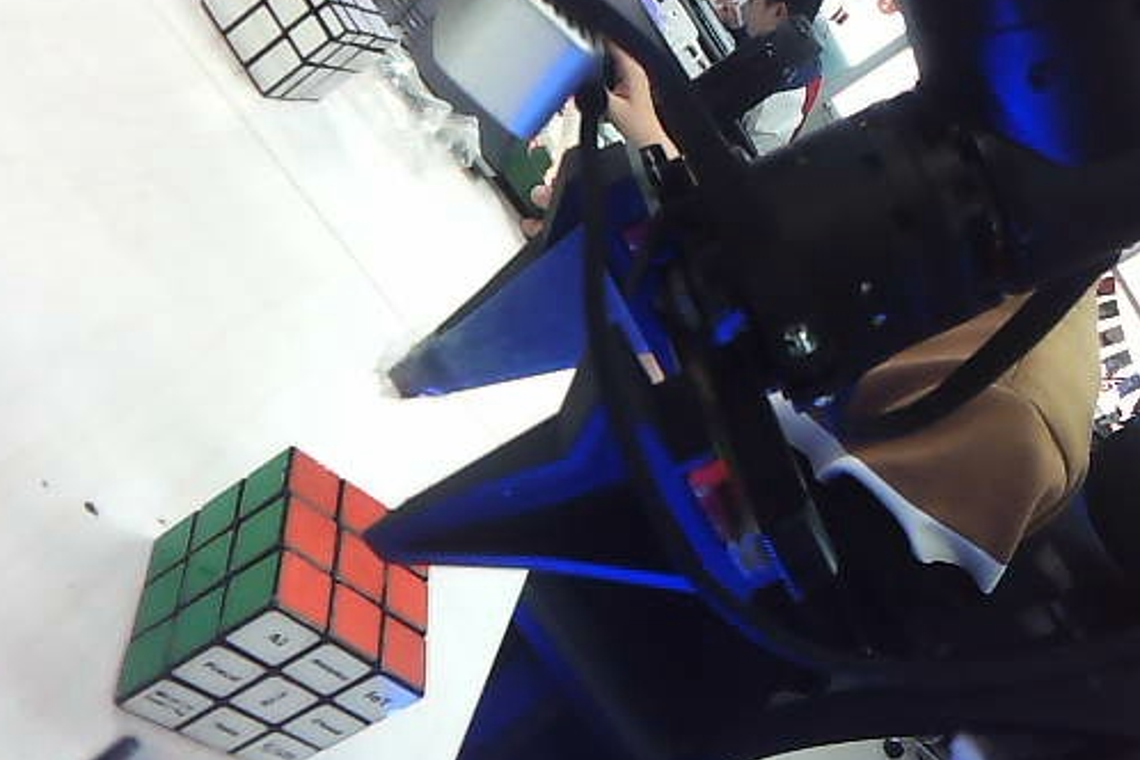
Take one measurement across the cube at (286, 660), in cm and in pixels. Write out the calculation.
Actual size ≈ 7.8 cm
Opposite edges: (193, 514), (338, 742)
Apparent size = √((338 − 193)² + (742 − 514)²) = 270 px
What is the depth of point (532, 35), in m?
0.18
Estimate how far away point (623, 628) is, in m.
0.79
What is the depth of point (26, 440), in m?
0.29
